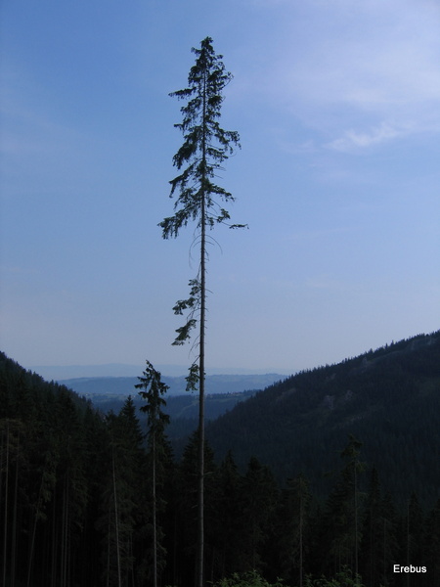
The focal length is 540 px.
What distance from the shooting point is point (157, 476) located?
119 ft

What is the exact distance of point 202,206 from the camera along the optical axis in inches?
875

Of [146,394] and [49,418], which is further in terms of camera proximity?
[49,418]

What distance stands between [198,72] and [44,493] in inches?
1169

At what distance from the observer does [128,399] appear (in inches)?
2146

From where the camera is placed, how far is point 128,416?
176 feet

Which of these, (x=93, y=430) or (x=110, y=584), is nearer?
(x=110, y=584)

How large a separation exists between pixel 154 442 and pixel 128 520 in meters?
9.46

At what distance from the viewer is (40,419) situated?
53188 millimetres

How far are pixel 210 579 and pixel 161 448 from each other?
20290 millimetres

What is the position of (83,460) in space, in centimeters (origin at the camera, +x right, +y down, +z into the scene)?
(-1104, 1350, 4406)

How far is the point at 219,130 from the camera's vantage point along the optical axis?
72.3 ft

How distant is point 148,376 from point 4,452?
14219 mm

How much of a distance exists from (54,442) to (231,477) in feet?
56.4

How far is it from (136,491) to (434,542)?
3324 centimetres

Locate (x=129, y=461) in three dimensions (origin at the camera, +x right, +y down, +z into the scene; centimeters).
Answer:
(-615, 1141, 3703)

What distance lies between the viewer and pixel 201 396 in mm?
21719

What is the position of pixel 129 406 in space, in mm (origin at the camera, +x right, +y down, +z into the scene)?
(-9130, 11400, 54938)

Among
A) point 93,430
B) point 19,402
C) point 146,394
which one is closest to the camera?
point 146,394

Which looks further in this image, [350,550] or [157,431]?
[350,550]

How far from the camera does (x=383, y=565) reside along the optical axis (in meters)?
56.6

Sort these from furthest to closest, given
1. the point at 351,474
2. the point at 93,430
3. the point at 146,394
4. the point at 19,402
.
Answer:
the point at 93,430, the point at 19,402, the point at 351,474, the point at 146,394

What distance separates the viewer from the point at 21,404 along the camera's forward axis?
47.9m
